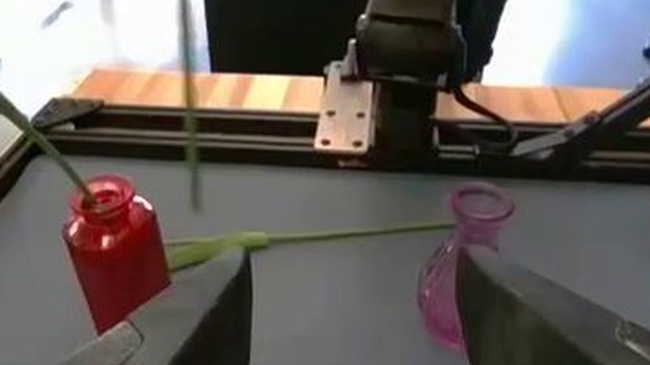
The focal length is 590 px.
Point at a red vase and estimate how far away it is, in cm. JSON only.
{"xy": [114, 229], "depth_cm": 31.9}
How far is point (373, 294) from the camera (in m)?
0.429
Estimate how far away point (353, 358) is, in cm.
38.4
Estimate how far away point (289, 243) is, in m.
0.475
